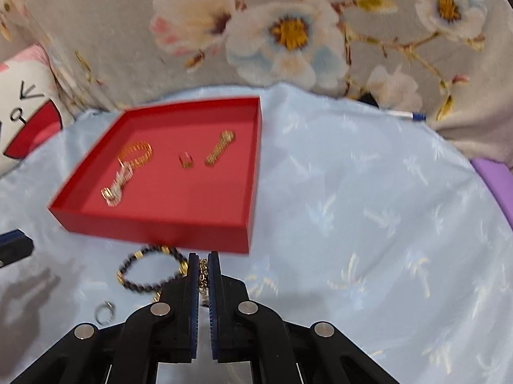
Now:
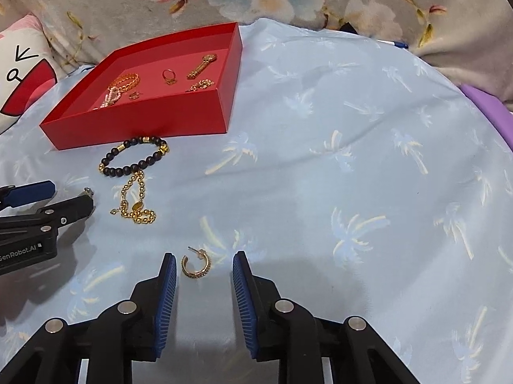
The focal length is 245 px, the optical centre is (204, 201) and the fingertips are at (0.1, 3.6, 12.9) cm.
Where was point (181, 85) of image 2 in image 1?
[199, 174]
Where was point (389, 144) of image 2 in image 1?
[401, 269]
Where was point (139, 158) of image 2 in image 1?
[160, 277]
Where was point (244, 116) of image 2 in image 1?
[267, 231]
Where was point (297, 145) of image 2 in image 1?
[317, 274]
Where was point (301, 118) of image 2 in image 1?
[322, 236]
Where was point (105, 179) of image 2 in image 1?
[124, 293]
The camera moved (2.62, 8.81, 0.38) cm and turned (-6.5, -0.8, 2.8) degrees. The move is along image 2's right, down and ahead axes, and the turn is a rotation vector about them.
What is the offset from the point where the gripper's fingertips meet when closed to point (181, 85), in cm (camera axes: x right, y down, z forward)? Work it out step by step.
Same point in image 1: (199, 174)
Lens distortion: too large to triangulate
Depth: about 31.0 cm
Right of the camera: about -3.0 cm
Down from the camera: about -15.9 cm
Offset = (right, down, depth) - fingertips = (-3.0, -15.9, 31.0) - (0.1, 3.6, 12.9) = (-3.1, -19.5, 18.1) cm
Between the fingers? no
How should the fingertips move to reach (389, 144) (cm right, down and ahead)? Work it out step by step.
Same point in image 1: (401, 269)
Lens distortion: too large to triangulate
Depth: about 17.4 cm
Right of the camera: about 17.1 cm
Down from the camera: about -5.2 cm
Offset = (right, down, depth) - fingertips = (17.1, -5.2, 17.4) - (0.1, 3.6, 12.9) = (17.0, -8.8, 4.5) cm
Between the fingers? no
